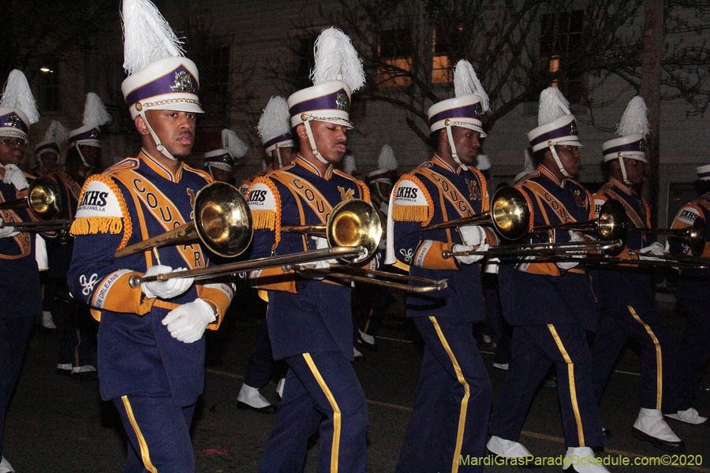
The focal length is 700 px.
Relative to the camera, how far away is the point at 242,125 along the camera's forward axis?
19.2 metres

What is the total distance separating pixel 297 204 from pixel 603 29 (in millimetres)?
11130

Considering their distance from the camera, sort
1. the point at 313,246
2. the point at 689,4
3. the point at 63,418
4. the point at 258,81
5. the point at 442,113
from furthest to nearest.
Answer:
the point at 258,81 > the point at 689,4 > the point at 63,418 > the point at 442,113 > the point at 313,246

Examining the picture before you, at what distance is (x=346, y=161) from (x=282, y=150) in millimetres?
5242

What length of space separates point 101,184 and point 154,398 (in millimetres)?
1003

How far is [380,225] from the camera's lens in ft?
12.3

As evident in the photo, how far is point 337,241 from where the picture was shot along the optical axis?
3564 millimetres

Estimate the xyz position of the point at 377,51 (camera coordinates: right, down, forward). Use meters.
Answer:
(0.48, -3.94, 14.86)

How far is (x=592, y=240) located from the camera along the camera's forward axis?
4652 millimetres

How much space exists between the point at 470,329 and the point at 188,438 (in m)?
1.96

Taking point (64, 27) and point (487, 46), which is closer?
point (487, 46)

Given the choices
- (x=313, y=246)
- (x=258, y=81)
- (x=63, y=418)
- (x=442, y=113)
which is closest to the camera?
(x=313, y=246)

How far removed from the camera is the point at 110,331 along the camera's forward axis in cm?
319

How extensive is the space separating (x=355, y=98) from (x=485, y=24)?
3309 mm

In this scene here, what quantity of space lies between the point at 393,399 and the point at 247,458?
2.03 m

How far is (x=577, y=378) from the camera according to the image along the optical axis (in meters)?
4.83

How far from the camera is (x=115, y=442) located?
5.45 m

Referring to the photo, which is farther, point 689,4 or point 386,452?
point 689,4

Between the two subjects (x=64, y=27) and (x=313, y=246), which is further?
(x=64, y=27)

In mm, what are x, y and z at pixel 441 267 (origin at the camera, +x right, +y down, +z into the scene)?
(529, 191, 4273)

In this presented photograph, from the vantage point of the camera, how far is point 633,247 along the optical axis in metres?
5.97

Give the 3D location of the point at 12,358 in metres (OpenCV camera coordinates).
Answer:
(-2.33, 0.83, 4.75)

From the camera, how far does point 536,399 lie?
6934 millimetres
